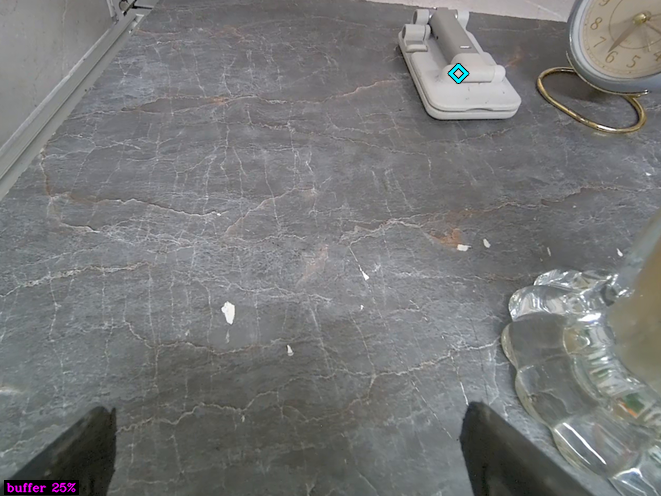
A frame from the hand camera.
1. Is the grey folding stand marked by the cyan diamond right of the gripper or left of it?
right
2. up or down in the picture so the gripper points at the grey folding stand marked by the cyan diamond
up
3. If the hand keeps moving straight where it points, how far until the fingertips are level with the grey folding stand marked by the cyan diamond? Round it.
about 20 cm
